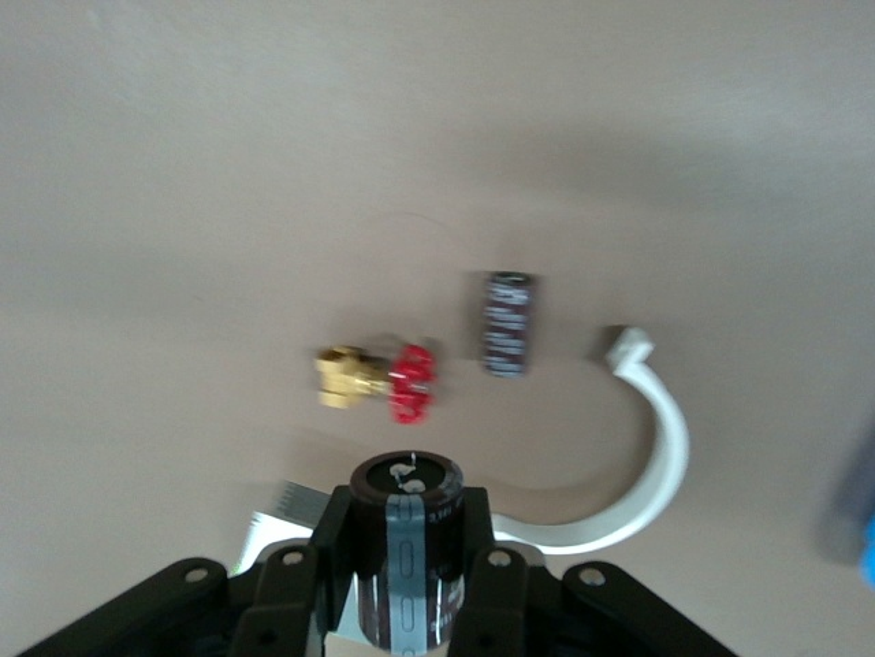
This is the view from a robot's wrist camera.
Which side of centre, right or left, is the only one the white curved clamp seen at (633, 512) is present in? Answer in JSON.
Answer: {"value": "right"}
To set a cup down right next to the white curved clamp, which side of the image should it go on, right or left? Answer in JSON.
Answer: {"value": "right"}
